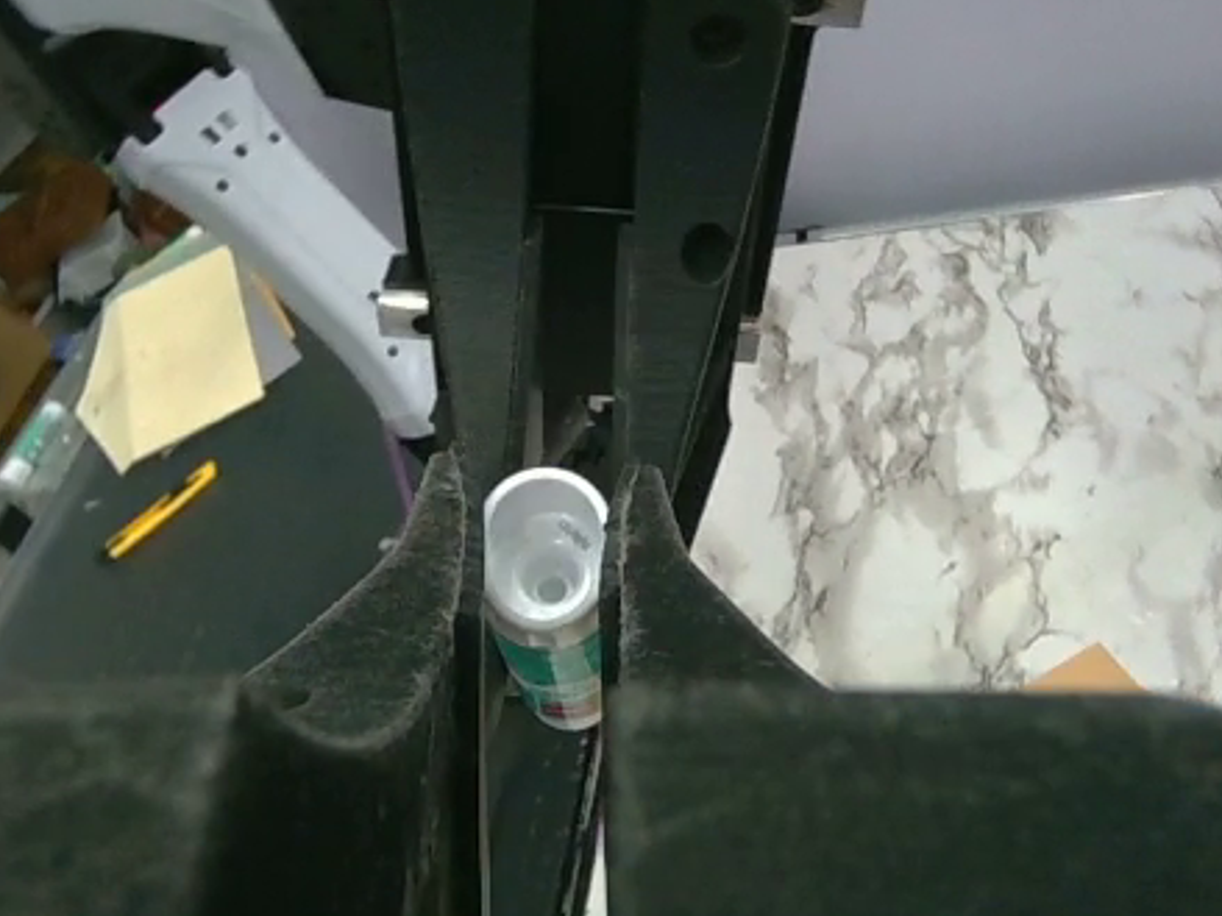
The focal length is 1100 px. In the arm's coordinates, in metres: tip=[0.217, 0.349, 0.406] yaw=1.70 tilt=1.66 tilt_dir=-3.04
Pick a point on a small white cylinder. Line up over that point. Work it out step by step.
Small white cylinder: pixel (546, 513)
Where the gripper would land: below the image
Offset right in the image ≈ -0.001 m
Offset up in the image ≈ -0.008 m (as if seen from straight overhead; perspective puts the point's pixel above the landing spot)
Image right, in the arm's axes = (cos(yaw), sin(yaw)) = (cos(1.70), sin(1.70)) = (-0.129, 0.992)
Image up, in the arm's axes = (-sin(yaw), cos(yaw)) = (-0.992, -0.129)
Move = offset right * image right + offset up * image up = -0.001 * (-0.129, 0.992) + (-0.008) * (-0.992, -0.129) = (0.008, 0.000) m
Goal = tip + move = (0.217, 0.349) + (0.008, 0.000) = (0.225, 0.349) m
Length of the move = sqrt(0.008^2 + 0.000^2) = 0.008 m
Lined up before moving (within 0.02 m)? 0.008 < 0.02, so yes
